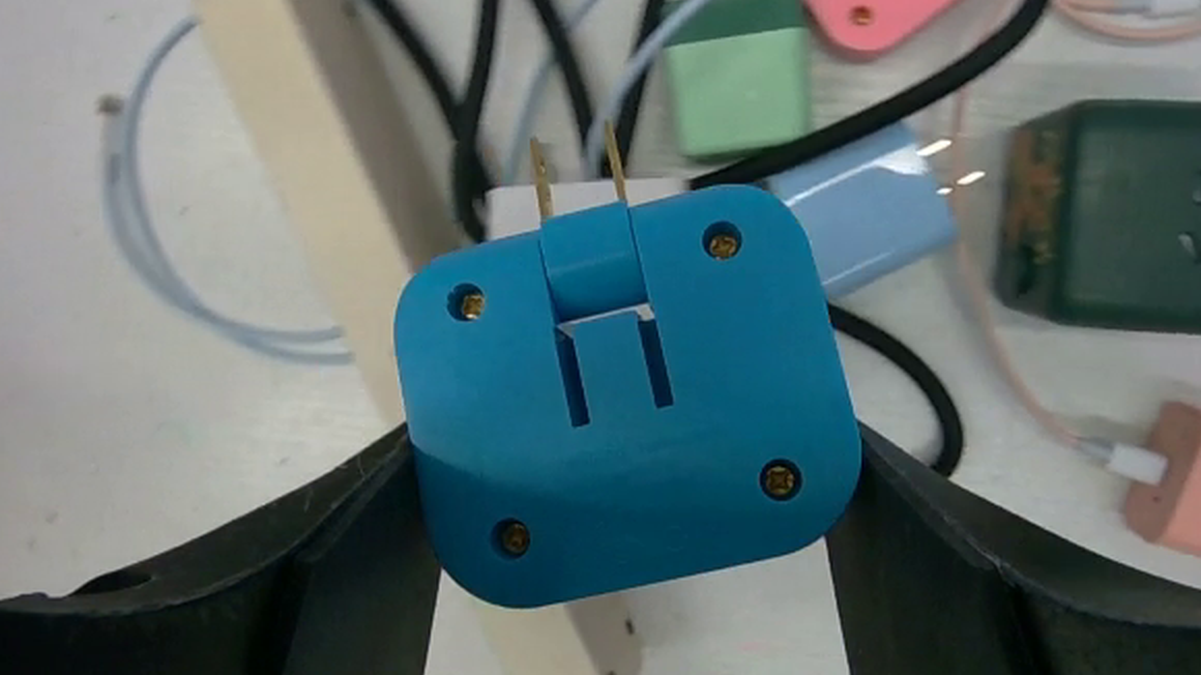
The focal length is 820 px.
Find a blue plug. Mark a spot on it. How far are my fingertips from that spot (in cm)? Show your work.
Where the fingertips would meet: pixel (638, 434), depth ≈ 14.9 cm
Blue plug: pixel (626, 400), depth ≈ 11.5 cm
Ahead = object depth - fingertip depth = 11.5 - 14.9 = -3.4 cm
Right of the fingertips ≈ -0.1 cm
Down from the fingertips ≈ -0.9 cm
Total distance = √(ahead² + right² + down²) = √((-3.4)² + (-0.1)² + (-0.9)²) = 3.5 cm
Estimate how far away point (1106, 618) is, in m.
0.055
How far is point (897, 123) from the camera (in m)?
0.228
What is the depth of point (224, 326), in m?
0.290
